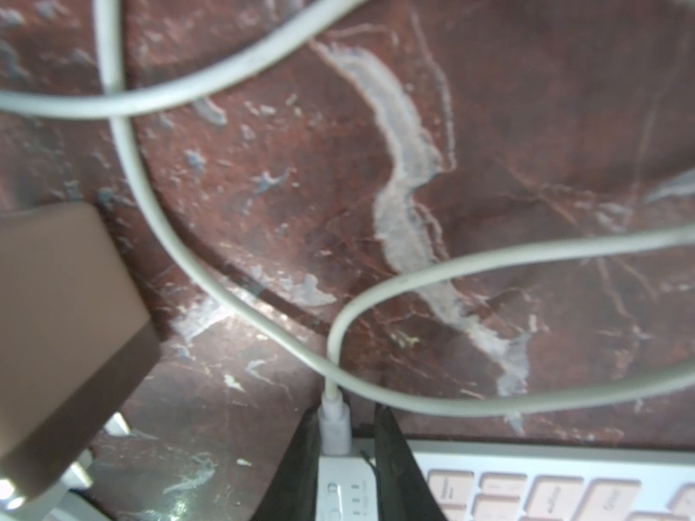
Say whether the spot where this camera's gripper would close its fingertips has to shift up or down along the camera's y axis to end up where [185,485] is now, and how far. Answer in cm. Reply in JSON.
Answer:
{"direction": "down", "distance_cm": 3.9}

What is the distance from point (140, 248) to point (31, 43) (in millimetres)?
43

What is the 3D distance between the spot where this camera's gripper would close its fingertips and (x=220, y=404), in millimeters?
44

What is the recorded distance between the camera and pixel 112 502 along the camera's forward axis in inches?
5.28

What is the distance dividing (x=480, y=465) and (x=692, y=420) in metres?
0.062

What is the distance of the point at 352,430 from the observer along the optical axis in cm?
9.9

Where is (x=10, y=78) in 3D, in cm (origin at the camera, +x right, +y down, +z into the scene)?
(-7.1, -3.6, 6.0)

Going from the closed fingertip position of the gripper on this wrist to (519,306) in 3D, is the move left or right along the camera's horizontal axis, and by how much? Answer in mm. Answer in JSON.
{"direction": "right", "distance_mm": 44}

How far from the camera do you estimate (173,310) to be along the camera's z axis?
0.275 ft

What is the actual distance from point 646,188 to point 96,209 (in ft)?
0.403

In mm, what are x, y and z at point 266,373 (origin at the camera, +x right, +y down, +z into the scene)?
(-26, 33, 92)

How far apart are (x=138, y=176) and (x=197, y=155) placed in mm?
15

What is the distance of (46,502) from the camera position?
102 mm

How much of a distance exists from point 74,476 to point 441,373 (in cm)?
14.2

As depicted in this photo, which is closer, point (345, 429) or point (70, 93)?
point (70, 93)

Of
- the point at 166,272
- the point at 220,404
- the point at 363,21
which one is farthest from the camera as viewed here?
the point at 220,404

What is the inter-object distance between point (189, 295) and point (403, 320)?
59 mm

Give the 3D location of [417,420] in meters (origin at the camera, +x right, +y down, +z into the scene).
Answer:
(0.023, 0.048, 0.096)

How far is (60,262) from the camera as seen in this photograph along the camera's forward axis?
0.199ft

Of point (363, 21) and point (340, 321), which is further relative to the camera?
point (340, 321)

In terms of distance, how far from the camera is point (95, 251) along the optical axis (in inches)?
2.69

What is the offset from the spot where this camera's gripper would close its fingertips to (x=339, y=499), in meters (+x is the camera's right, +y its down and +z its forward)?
(-0.003, 0.026, 0.004)

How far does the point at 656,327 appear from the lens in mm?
75

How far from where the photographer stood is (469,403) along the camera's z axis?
90mm

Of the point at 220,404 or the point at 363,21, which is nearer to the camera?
the point at 363,21

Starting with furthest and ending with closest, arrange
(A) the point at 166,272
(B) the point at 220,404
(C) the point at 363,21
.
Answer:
(B) the point at 220,404 > (A) the point at 166,272 > (C) the point at 363,21

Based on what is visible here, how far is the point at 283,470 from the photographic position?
6.9 centimetres
